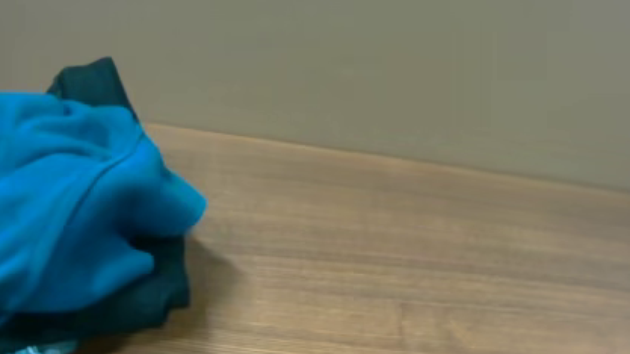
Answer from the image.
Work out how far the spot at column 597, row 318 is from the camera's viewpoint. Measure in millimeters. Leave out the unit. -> 385
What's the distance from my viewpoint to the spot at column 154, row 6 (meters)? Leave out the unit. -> 0.567
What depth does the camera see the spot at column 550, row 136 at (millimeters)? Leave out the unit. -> 606
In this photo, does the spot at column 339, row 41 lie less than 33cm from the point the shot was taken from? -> No.
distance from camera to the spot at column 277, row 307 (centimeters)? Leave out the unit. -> 35.6
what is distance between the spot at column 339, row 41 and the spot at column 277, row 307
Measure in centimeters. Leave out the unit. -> 33.2
